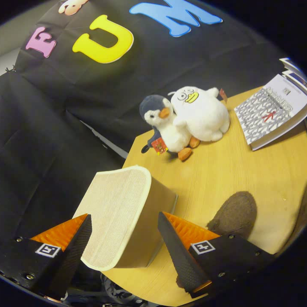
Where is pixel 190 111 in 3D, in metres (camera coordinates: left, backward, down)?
(-0.110, -0.373, -0.133)

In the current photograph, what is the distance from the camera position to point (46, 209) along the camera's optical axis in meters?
0.62

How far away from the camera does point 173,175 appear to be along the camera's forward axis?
0.46 meters

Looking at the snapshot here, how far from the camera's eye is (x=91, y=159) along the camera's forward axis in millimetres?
947

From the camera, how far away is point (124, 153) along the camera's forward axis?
1.21 meters

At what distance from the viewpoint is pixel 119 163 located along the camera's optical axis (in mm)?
1107

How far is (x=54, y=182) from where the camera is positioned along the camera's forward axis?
2.376ft

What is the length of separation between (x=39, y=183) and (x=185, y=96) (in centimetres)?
94.7

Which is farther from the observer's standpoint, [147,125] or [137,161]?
[147,125]

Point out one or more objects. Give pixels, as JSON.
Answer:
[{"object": "storage box", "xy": [120, 213]}]

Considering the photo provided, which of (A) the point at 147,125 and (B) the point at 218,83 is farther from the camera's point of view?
(A) the point at 147,125

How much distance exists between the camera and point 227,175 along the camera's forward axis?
1.043 ft

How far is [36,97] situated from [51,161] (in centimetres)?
62.0

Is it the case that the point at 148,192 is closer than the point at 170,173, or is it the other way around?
the point at 148,192

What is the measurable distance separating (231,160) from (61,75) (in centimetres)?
105.2

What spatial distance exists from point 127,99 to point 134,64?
9.66 inches

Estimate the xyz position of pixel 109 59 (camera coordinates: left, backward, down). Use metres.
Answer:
(0.191, -0.543, -0.567)

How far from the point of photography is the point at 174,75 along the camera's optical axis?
562 mm
